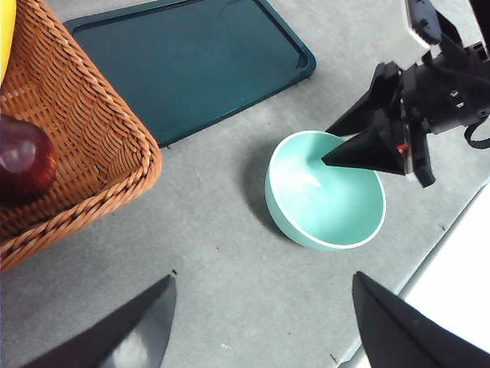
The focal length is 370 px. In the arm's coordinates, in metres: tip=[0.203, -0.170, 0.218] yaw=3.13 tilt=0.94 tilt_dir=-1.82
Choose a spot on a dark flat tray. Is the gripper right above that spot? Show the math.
Dark flat tray: pixel (187, 66)
Spot straight below the gripper: (189, 361)
Error right in the image ≈ -0.036 m
Error up in the image ≈ 0.296 m
Image right, in the arm's axes = (cos(yaw), sin(yaw)) = (cos(3.13), sin(3.13)) = (-1.000, 0.012)
Image up, in the arm's axes = (-sin(yaw), cos(yaw)) = (-0.012, -1.000)
Move = error right × image right + error up × image up = -0.036 × (-1.000, 0.012) + 0.296 × (-0.012, -1.000) = (0.032, -0.296) m
Target = tip + move = (0.203, -0.170) + (0.032, -0.296) = (0.235, -0.466) m
Distance to move = √(0.032² + (-0.296)²) = 0.298 m
Lined up (within 0.02 m)? 0.298 ≥ 0.02, so no
